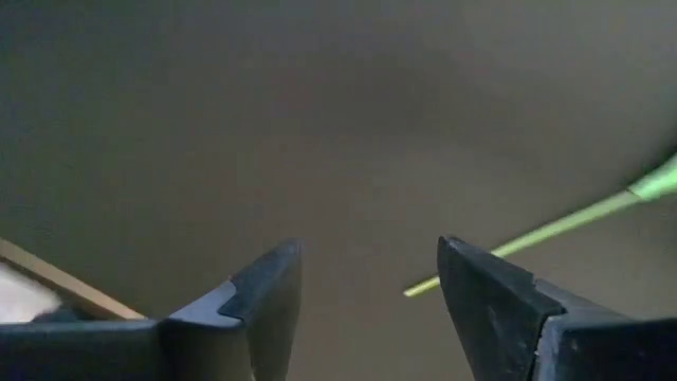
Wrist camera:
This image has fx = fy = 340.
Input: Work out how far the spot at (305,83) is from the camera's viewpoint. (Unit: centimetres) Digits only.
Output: 24.7
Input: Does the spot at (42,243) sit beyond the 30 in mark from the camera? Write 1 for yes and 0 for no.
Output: 0
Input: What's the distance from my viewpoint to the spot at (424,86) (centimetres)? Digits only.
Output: 24.2
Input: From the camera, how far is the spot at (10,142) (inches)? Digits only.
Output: 11.0
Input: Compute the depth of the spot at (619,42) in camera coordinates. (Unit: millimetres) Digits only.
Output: 225
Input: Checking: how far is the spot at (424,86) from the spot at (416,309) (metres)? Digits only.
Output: 0.186
